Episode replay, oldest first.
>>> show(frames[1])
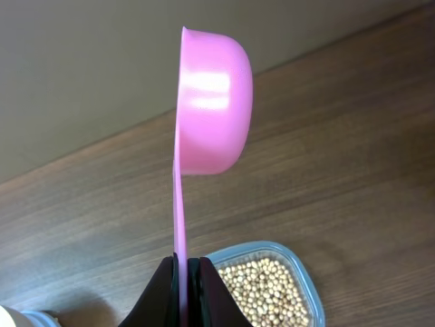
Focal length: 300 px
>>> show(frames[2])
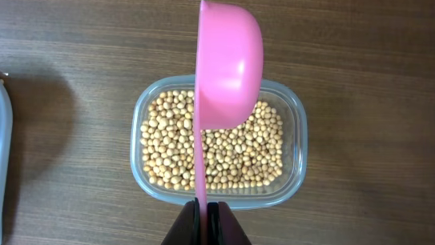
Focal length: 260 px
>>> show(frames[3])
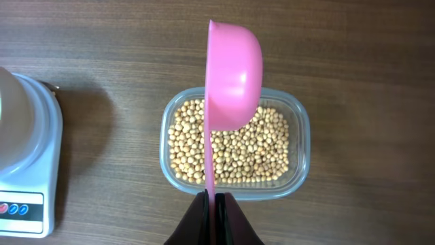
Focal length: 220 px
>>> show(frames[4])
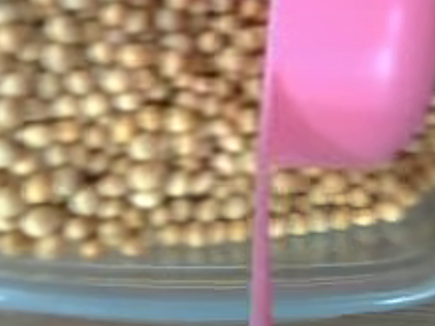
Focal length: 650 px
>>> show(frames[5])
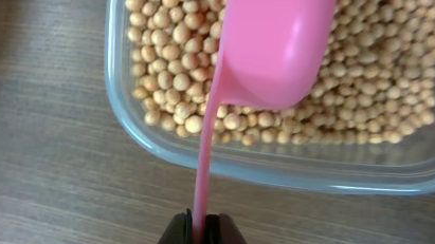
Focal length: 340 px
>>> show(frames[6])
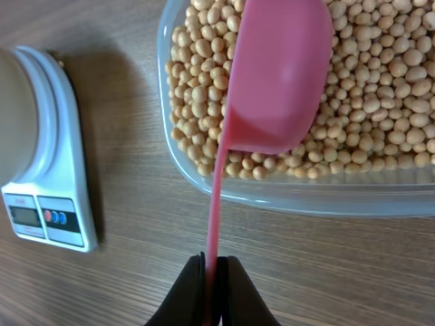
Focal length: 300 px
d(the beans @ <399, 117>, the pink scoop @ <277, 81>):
6.7 centimetres
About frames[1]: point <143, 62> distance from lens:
43.5 centimetres
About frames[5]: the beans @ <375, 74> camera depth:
16.5 centimetres
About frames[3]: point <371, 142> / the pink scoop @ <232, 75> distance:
28.6 centimetres
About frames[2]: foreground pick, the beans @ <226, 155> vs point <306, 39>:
The beans @ <226, 155>
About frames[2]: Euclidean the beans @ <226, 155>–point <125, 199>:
13.3 centimetres
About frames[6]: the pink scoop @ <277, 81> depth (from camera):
10.7 centimetres
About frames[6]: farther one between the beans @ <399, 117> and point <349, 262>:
Point <349, 262>
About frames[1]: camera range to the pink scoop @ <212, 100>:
12.4 centimetres
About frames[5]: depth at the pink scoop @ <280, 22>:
10.6 centimetres
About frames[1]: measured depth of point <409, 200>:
38.9 centimetres
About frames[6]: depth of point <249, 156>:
14.5 centimetres
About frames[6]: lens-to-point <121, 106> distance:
27.2 centimetres
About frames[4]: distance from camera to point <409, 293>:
14.8 centimetres
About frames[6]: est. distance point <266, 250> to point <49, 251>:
29.6 centimetres
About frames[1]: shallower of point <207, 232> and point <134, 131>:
Point <207, 232>
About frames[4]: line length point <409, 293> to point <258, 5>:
8.2 centimetres
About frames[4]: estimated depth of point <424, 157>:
17.6 centimetres
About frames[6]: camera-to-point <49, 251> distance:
36.7 centimetres
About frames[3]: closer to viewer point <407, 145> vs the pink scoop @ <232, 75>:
The pink scoop @ <232, 75>
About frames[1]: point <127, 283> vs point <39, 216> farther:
Point <39, 216>
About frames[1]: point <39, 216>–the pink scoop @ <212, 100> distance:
49.8 centimetres
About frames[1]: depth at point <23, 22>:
32.7 centimetres
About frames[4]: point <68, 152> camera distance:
15.5 centimetres
